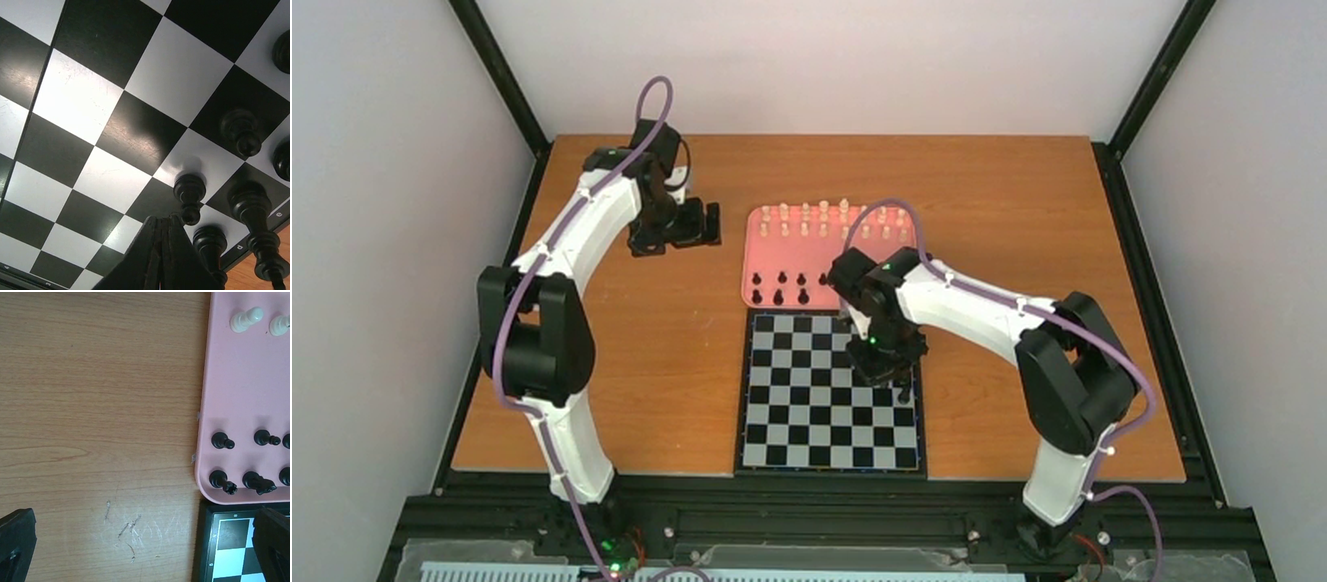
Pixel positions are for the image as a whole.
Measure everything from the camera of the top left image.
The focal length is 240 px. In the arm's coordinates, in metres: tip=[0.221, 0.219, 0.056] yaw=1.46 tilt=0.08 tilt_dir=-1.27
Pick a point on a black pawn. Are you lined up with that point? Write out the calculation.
Black pawn: at (189, 196)
Where the gripper would land: (169, 186)
Offset right in the picture ≈ 0.010 m
Offset up in the picture ≈ 0.002 m
Picture right, in the arm's axes = (cos(yaw), sin(yaw)) = (cos(1.46), sin(1.46)) = (0.111, 0.994)
Picture up, in the arm's axes = (-sin(yaw), cos(yaw)) = (-0.994, 0.111)
Move = offset right × picture right + offset up × picture up = 0.010 × (0.111, 0.994) + 0.002 × (-0.994, 0.111) = (-0.001, 0.010) m
Goal = tip + move = (0.221, 0.219) + (-0.001, 0.010) = (0.220, 0.229) m
Distance to move = √((-0.001)² + 0.010²) = 0.010 m
Lined up (within 0.02 m)? 0.010 < 0.02, so yes
